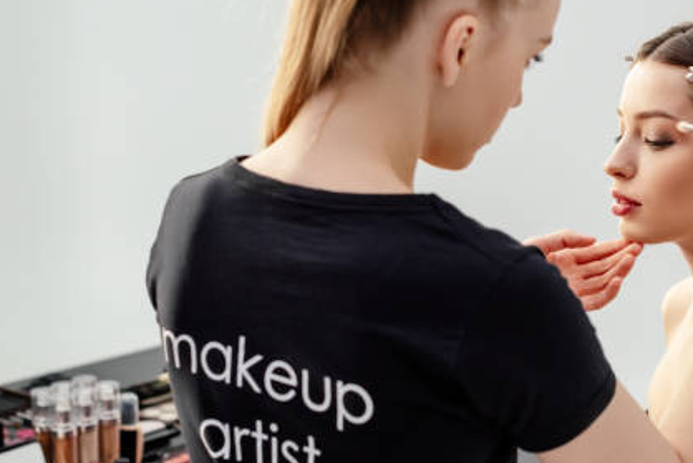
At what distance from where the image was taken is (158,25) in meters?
3.36

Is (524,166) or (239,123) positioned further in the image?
(239,123)

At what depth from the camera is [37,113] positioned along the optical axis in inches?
124

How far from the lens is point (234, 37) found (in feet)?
11.5

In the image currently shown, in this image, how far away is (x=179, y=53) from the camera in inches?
134

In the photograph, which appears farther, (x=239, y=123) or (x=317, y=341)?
(x=239, y=123)

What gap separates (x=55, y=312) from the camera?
130 inches

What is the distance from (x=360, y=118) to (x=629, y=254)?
0.52 m

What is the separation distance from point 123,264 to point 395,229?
9.74ft

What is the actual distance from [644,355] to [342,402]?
2322mm

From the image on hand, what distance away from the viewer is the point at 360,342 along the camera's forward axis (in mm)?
576

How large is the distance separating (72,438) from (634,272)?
1706 millimetres

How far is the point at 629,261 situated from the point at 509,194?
1.97 m

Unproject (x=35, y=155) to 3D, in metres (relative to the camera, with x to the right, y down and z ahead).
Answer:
(-0.97, -0.24, 3.16)

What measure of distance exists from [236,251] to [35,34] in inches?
107

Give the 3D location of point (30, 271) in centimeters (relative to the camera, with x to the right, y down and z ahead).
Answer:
(-101, 13, 323)

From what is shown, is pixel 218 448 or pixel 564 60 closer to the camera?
pixel 218 448

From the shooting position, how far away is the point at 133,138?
11.0 ft

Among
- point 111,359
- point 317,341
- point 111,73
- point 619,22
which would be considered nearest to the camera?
point 317,341

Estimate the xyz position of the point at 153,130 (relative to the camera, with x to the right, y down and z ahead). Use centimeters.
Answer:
(-65, -34, 340)

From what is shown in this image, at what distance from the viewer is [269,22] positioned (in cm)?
359

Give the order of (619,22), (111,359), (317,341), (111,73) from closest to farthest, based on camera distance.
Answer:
1. (317,341)
2. (111,359)
3. (619,22)
4. (111,73)

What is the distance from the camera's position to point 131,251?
3.43 m
